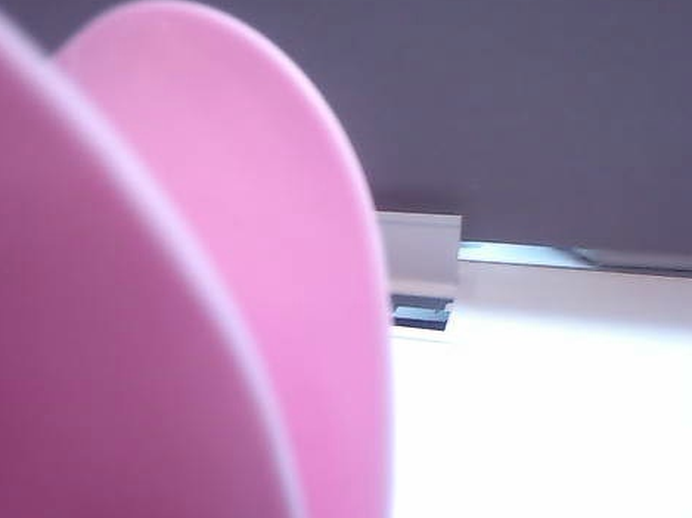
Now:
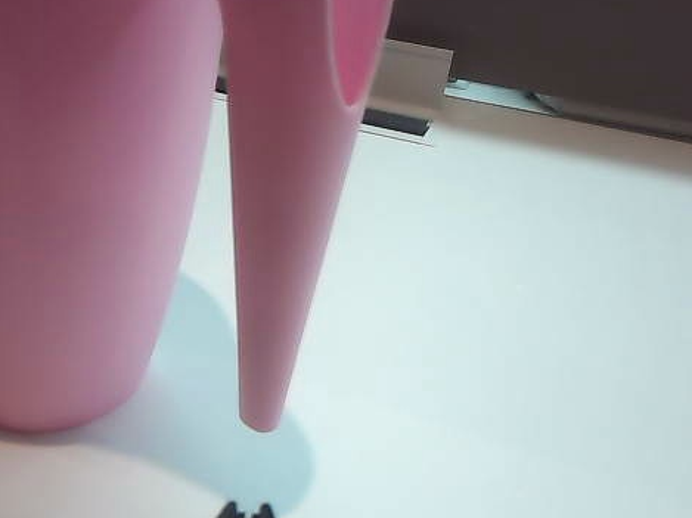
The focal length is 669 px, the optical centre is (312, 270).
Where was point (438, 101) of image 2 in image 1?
[454, 270]
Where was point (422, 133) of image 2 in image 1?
[444, 325]
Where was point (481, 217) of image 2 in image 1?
[553, 467]
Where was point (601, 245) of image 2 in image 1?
out of view
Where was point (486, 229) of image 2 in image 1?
[565, 491]
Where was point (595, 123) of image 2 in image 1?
[647, 272]
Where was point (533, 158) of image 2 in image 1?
[590, 343]
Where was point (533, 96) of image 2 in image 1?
[563, 249]
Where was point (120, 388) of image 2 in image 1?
out of view
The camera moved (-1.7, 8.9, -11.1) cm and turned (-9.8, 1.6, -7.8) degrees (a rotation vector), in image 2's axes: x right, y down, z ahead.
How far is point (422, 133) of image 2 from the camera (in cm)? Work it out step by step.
Same point in image 1: (444, 325)
Lens distortion: small
With the camera's turn undone = (444, 325) rotated by (9.8, -1.6, 7.8) degrees = (424, 227)
Parallax in y = 227 − 133 = 94 px
Pixels from centre = 227 − 270 = -43 px
Depth = (focal length × move down − pixels from centre × move ahead) / parallax = (669 × 8.9 − (-43) × (-11.1)) / 94 = (5954.1 − 477.3) / 94 = 5476.8 / 94 = 58.3 cm
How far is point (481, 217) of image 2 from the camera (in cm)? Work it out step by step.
Same point in image 1: (553, 467)
Lens distortion: small
With the camera's turn undone = (553, 467) rotated by (9.8, -1.6, 7.8) degrees = (504, 374)
Parallax in y = 374 − 217 = 157 px
Pixels from centre = 374 − 270 = 104 px
Depth = (focal length × move down − pixels from centre × move ahead) / parallax = (669 × 8.9 − 104 × (-11.1)) / 157 = (5954.1 − (-1154.4)) / 157 = 7108.5 / 157 = 45.3 cm
